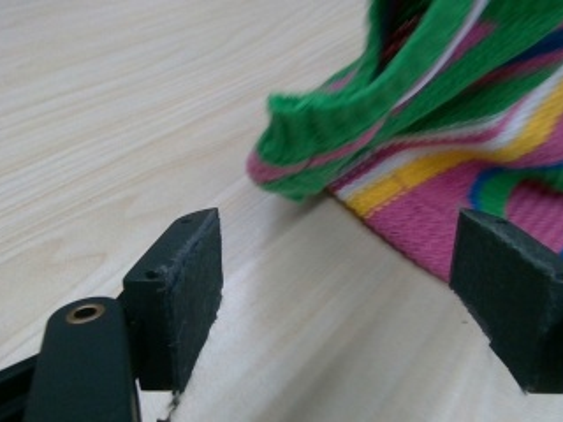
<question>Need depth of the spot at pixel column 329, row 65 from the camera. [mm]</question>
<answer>302 millimeters.</answer>
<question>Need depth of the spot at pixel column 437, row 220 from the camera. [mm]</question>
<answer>194 millimeters.</answer>
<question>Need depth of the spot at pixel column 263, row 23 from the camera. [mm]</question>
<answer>347 millimeters.</answer>
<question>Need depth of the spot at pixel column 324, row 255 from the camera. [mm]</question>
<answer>181 millimeters.</answer>
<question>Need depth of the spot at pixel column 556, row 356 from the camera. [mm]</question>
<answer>69 millimeters.</answer>
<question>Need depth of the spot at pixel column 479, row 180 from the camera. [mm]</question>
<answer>210 millimeters.</answer>
